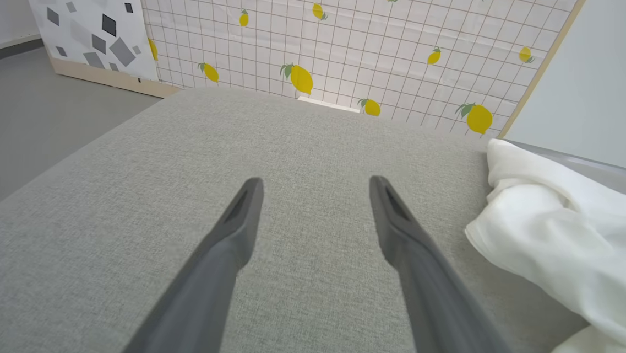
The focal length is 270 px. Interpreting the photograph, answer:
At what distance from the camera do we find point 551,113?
93.3 centimetres

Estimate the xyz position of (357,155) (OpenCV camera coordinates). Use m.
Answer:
(0.049, -0.025, 0.308)

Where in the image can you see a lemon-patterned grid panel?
(339,33)

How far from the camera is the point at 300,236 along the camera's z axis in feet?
0.700

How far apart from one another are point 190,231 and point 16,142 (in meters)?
0.983

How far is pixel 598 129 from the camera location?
931mm

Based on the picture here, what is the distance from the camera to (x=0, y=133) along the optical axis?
0.769m

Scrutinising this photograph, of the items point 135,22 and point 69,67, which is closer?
point 135,22

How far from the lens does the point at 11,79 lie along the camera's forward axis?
1017 mm

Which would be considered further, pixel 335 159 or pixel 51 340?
pixel 335 159

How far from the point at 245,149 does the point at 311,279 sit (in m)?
0.162

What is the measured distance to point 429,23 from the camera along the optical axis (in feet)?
2.348

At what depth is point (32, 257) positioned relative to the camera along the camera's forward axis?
0.578ft

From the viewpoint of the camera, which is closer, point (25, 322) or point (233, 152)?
point (25, 322)

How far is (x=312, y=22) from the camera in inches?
30.37

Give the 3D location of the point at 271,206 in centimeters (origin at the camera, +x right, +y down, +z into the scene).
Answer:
(-3.7, 2.5, 23.3)

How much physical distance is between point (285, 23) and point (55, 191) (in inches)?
29.29

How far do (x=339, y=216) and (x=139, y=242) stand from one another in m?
0.156
